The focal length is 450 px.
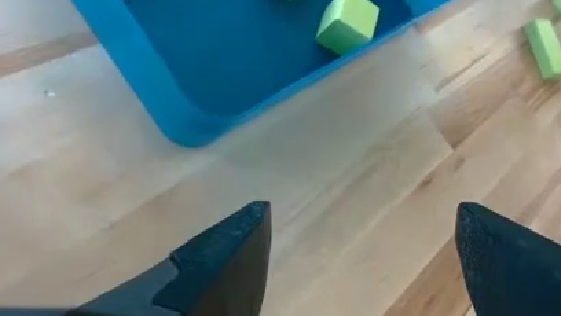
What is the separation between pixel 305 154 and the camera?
284 mm

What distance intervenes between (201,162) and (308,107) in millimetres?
82

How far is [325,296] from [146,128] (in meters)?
0.139

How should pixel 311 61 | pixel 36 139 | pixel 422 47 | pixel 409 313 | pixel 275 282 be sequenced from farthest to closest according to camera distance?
pixel 422 47
pixel 311 61
pixel 409 313
pixel 275 282
pixel 36 139

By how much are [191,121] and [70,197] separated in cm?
7.4

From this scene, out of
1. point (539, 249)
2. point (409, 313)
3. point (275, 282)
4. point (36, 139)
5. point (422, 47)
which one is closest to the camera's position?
point (539, 249)

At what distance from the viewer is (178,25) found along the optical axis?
275mm

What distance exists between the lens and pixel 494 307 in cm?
8.4

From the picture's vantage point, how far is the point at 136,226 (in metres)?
0.236

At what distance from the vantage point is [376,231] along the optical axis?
287 mm

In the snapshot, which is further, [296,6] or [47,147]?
[296,6]

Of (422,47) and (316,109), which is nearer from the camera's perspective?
(316,109)

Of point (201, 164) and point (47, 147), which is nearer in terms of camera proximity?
point (47, 147)

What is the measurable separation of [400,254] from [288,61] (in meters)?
0.149

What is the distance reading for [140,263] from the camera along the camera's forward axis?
232mm

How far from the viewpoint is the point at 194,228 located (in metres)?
0.246

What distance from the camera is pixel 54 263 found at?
22.0cm

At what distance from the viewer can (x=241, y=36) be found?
0.291 m

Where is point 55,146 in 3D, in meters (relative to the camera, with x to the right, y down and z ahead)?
(-0.110, -0.006, 0.232)

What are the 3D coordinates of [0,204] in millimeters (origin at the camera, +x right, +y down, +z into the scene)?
(-127, 21, 218)

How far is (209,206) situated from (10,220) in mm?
91

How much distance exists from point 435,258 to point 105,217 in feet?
0.681

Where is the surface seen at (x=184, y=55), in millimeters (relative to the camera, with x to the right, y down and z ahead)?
(-56, -61, 271)
